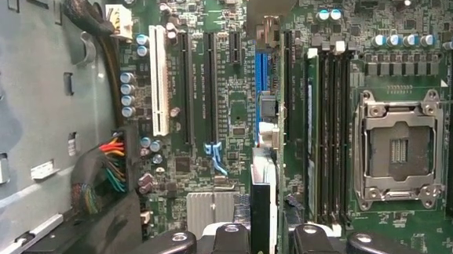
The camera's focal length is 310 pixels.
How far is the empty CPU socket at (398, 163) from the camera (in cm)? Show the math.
True size ≈ 8.3 cm
Opposite edges: (397, 102), (399, 200)
Size in the image = √((399 − 397)² + (200 − 102)²) = 98 px
Depth = focal length × true size ÷ size in the image = 310 × 8.3 ÷ 98 = 26.3 cm
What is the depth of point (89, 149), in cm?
21.7
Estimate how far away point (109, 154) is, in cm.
21.9
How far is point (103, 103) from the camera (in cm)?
23.7
